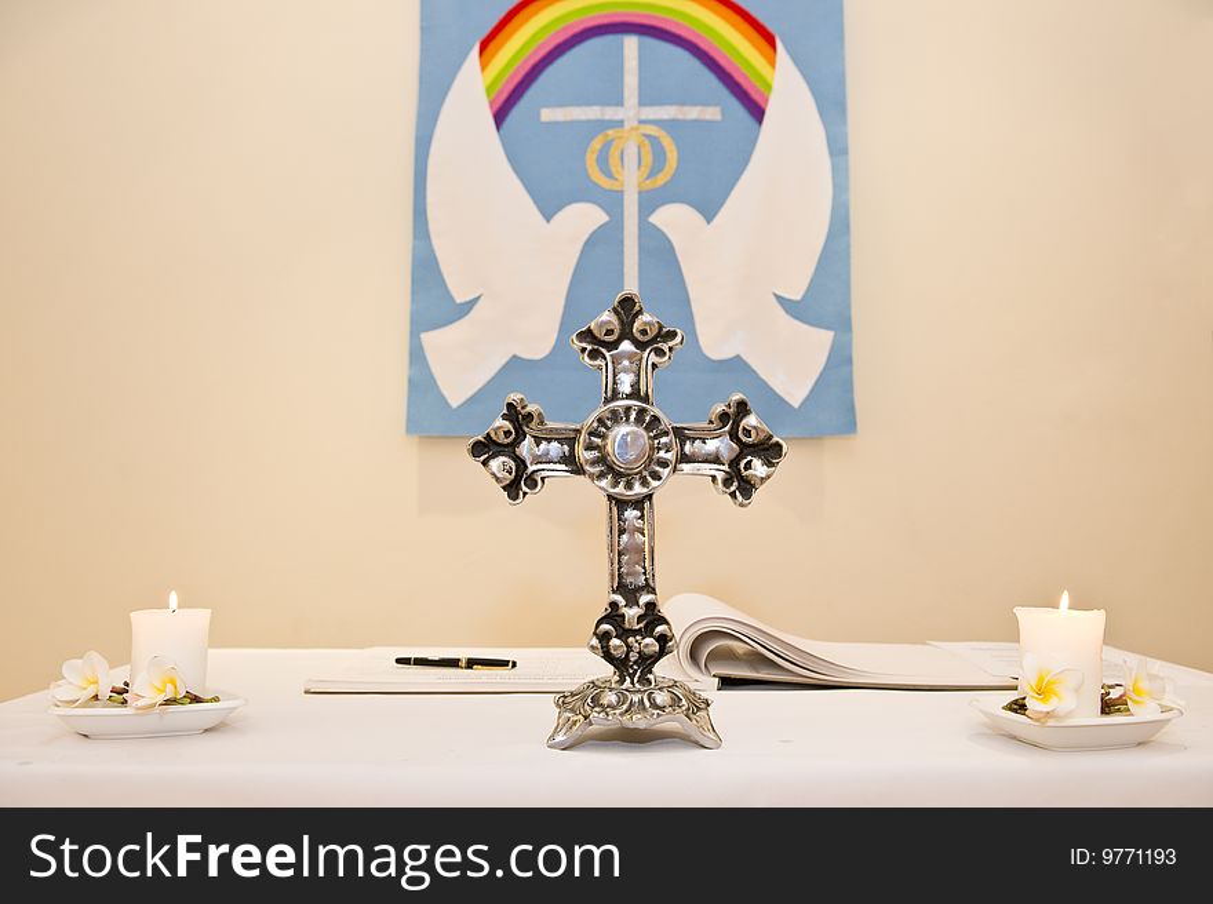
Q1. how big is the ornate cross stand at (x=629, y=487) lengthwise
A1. 0.38 m.

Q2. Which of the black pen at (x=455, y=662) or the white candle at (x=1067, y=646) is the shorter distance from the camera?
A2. The white candle.

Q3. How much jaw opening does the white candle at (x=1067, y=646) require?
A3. 0.08 m.

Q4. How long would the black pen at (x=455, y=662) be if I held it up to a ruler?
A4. 0.14 m.

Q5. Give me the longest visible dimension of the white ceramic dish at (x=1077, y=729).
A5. 0.17 m.

